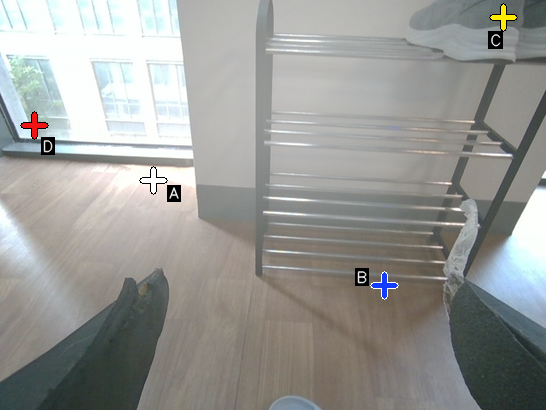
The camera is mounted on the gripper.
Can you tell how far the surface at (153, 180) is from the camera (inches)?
48.9

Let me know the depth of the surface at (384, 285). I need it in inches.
31.4

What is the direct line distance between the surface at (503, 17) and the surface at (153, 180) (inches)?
43.3

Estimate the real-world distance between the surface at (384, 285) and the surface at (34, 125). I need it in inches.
62.3

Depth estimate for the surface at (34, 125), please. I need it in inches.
58.6

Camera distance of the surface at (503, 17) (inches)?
17.1

